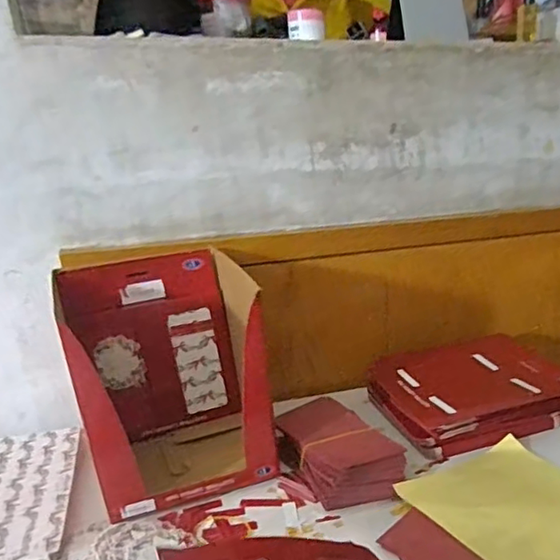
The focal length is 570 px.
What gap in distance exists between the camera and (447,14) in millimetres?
1039

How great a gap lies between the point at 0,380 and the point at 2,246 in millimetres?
184

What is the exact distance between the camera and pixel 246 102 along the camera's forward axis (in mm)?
835

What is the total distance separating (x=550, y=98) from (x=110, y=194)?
675 mm

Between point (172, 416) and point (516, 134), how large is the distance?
2.267 feet

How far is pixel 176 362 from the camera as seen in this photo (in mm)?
807

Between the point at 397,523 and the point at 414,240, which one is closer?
the point at 397,523

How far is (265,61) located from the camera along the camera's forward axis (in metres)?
0.832

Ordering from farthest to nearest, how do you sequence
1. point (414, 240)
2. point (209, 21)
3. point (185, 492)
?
1. point (209, 21)
2. point (414, 240)
3. point (185, 492)

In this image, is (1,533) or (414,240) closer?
(1,533)

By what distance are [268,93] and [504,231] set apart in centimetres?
45.1

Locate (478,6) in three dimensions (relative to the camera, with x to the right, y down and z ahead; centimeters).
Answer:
(44.2, -58.3, 133.8)

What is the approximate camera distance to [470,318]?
1.008 meters

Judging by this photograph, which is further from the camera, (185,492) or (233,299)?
(233,299)

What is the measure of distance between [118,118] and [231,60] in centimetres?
16.2

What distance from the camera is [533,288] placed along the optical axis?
3.340 feet

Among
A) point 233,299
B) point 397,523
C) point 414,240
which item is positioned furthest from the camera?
point 414,240

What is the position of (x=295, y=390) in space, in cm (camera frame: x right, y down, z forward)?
(2.8, 18.0, 91.3)

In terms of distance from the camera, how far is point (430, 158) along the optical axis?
92.5 centimetres

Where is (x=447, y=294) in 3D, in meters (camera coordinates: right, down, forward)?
(0.298, 0.028, 0.996)

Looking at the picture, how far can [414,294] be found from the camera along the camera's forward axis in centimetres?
97.8

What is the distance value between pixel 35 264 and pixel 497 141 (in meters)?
0.704

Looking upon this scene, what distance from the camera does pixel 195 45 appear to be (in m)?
0.814
